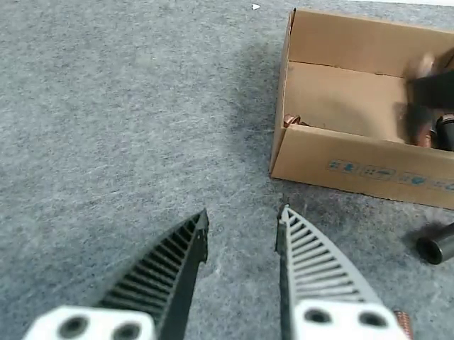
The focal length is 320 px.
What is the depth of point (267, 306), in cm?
17.8
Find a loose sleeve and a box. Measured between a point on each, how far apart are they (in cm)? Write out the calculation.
Loose sleeve: at (435, 244), depth: about 19.6 cm
Box: at (340, 159), depth: about 20.2 cm
Difference in the image plane: about 7.7 cm
Depth difference = 20.2 - 19.6 = 0.6 cm
Straight-line distance = sqrt(difference in the image plane^2 + depth difference^2) = sqrt(7.7^2 + 0.6^2) = 7.7 cm
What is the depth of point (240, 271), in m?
0.189
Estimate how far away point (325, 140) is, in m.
0.191
